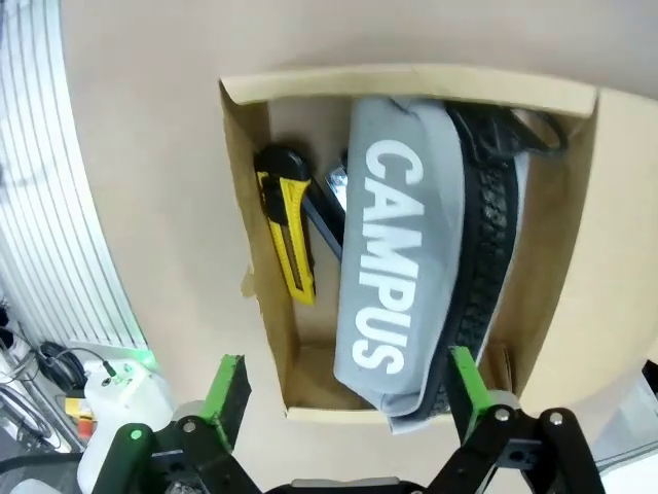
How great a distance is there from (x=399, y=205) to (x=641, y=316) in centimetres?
21.2

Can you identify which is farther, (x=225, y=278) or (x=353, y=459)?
(x=353, y=459)

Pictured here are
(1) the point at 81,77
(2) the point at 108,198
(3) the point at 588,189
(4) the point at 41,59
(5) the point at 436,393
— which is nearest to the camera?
(3) the point at 588,189

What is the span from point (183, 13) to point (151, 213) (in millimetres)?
163

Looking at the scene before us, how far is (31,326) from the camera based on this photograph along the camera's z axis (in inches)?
23.78

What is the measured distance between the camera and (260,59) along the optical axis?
0.222m

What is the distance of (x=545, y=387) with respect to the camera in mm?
233

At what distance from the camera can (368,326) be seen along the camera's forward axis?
23.6 cm

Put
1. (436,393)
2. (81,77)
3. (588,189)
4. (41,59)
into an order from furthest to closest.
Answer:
1. (41,59)
2. (81,77)
3. (436,393)
4. (588,189)

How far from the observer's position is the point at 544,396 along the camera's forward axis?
0.238 metres

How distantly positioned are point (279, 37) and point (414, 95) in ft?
0.391

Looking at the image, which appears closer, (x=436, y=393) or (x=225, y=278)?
(x=436, y=393)

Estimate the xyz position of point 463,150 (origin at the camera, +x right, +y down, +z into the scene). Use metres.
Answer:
(0.059, -0.046, 0.153)

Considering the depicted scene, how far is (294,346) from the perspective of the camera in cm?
31.4

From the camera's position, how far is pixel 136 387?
0.552 m

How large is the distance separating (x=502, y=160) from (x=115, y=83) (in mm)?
273

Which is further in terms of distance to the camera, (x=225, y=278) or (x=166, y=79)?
(x=225, y=278)

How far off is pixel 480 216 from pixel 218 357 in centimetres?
30.3

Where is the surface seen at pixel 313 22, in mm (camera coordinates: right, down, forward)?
(-11, -150, 208)

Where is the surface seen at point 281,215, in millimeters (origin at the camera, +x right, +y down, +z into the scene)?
(-32, -26, 241)

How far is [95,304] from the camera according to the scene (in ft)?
1.770

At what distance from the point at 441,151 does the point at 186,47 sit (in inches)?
7.47

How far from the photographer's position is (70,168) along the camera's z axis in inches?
16.43
